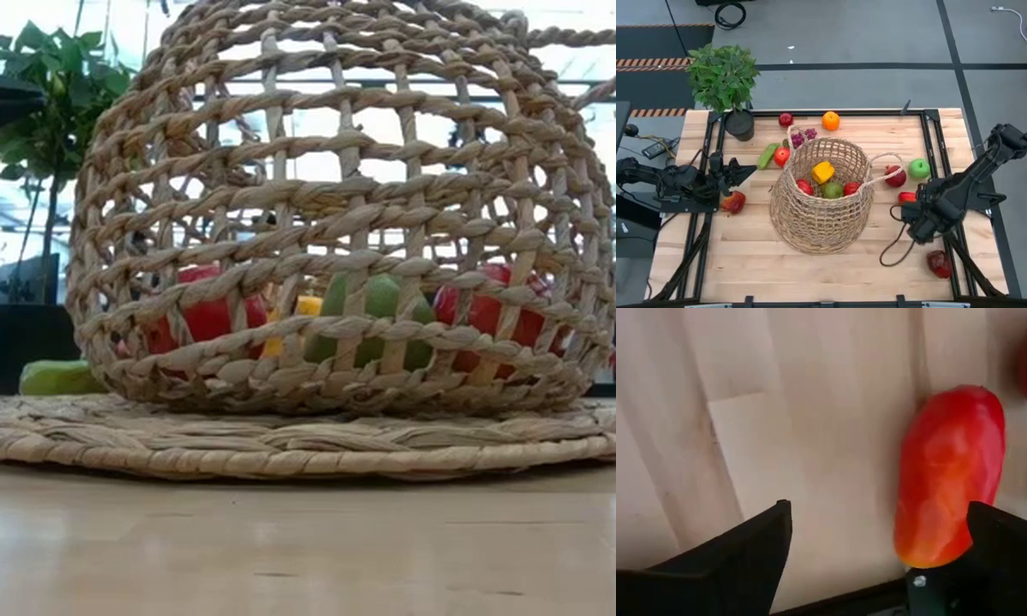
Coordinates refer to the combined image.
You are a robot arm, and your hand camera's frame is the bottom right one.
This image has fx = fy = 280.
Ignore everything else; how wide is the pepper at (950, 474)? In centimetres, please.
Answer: about 5.9 cm
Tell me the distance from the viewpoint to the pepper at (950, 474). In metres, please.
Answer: about 0.151 m
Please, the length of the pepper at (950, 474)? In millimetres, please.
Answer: about 105 mm
